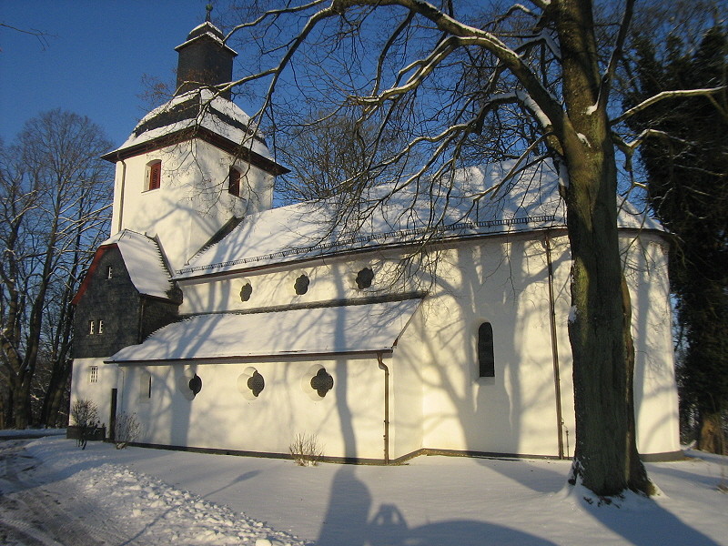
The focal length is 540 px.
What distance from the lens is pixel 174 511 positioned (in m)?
7.57

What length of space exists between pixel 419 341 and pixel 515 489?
5.79 m

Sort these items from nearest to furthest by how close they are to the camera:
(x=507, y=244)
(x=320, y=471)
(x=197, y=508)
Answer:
1. (x=197, y=508)
2. (x=320, y=471)
3. (x=507, y=244)

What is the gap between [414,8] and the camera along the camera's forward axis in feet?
25.7

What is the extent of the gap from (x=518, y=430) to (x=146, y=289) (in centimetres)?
1270

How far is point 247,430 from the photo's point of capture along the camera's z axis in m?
14.6

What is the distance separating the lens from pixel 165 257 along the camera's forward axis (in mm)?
20688

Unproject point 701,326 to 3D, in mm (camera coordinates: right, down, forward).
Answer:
(8867, 1400, 14320)

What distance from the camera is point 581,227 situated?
290 inches

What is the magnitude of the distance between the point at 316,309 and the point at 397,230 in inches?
129

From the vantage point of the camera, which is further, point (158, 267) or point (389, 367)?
point (158, 267)

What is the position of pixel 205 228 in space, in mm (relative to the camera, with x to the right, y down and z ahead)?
(-6110, -1698, 20953)

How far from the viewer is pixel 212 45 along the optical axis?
21.6 m

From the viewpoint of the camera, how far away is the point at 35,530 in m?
6.96

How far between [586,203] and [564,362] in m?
6.35

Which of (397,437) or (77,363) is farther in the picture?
(77,363)

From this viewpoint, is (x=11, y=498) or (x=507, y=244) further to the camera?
(x=507, y=244)

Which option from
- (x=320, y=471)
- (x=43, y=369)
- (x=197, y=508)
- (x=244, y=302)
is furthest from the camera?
(x=43, y=369)

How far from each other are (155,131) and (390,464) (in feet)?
54.3

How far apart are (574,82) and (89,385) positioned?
59.4 feet

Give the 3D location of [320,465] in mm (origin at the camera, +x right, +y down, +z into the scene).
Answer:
(-979, 4360, 12336)

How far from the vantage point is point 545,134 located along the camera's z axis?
25.6ft

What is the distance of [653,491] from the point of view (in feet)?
23.7
